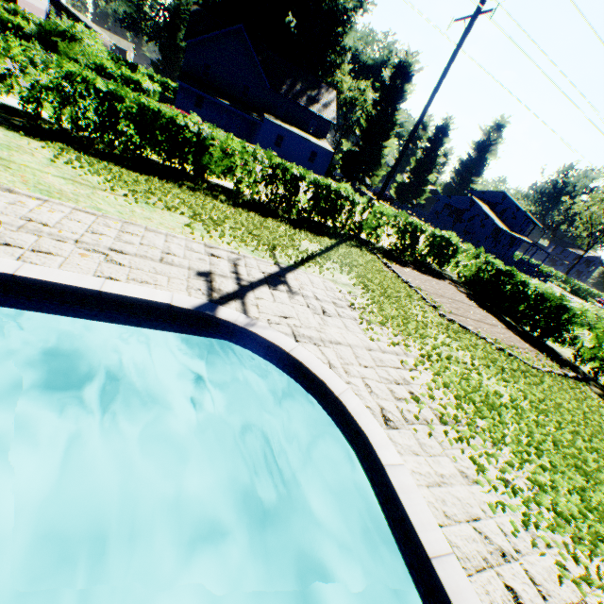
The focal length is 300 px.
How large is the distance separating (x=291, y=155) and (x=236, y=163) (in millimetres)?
32241

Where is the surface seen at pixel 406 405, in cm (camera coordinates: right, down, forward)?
(155, 154, 450)

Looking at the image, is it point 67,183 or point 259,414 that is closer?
point 259,414

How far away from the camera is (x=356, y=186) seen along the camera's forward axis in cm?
4078

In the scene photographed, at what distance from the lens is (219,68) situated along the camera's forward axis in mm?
37094

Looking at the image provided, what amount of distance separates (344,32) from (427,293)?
5463 centimetres

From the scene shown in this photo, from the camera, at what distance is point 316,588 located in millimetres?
3955

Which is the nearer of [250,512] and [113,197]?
[250,512]

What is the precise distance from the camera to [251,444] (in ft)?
17.2

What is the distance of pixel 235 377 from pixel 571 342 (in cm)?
1198

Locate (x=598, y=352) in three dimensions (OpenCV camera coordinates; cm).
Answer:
(1041, 177, 1059)

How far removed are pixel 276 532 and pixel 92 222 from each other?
6.09 m

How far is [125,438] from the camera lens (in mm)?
5410

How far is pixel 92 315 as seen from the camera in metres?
3.99

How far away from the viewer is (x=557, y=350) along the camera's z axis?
464 inches

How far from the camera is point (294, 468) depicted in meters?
4.68

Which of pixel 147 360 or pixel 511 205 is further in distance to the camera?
pixel 511 205

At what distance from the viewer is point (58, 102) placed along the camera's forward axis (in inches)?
330

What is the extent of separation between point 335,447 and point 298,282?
3.64 metres

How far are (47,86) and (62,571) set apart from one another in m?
11.6

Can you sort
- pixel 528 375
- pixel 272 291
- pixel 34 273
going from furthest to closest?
pixel 528 375, pixel 272 291, pixel 34 273

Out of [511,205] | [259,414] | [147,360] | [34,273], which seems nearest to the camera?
[34,273]

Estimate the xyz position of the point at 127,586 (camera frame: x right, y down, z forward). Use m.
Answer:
(-2.22, 3.62, 3.84)
